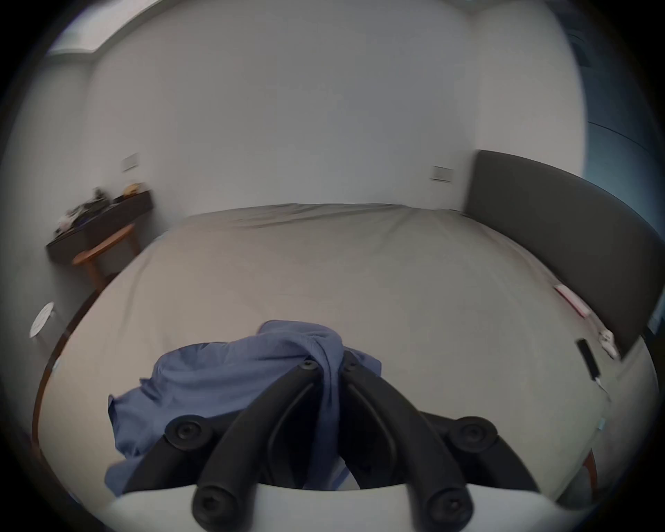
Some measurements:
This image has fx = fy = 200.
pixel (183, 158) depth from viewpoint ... 0.852 metres.
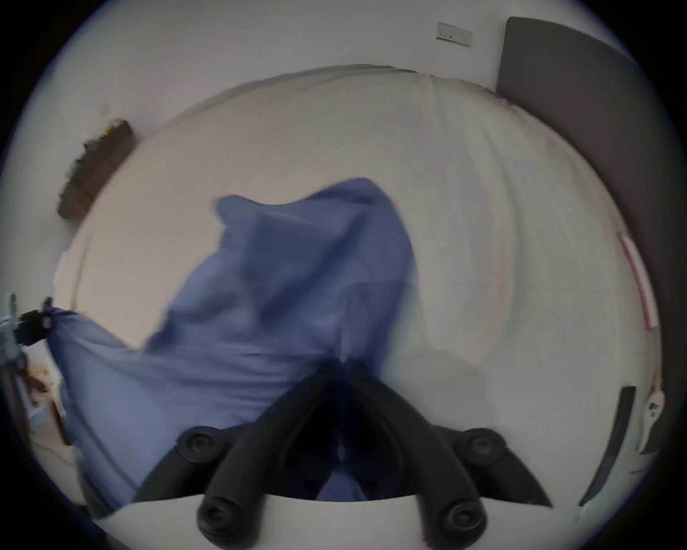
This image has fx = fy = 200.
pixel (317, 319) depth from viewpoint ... 0.125 metres.
